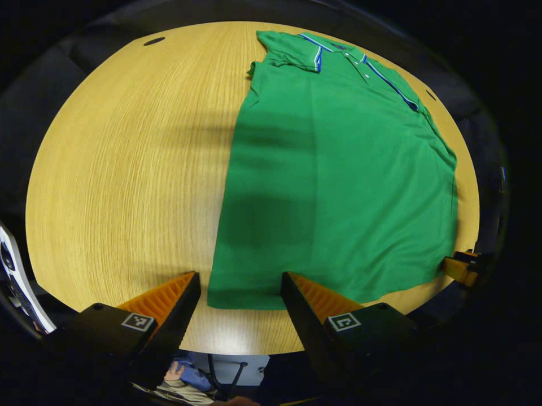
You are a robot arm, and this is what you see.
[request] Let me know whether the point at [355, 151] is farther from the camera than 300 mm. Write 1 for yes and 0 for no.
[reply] 0
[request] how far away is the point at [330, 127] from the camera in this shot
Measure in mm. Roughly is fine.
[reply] 171 mm.
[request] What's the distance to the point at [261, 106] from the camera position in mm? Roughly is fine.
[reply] 161 mm.
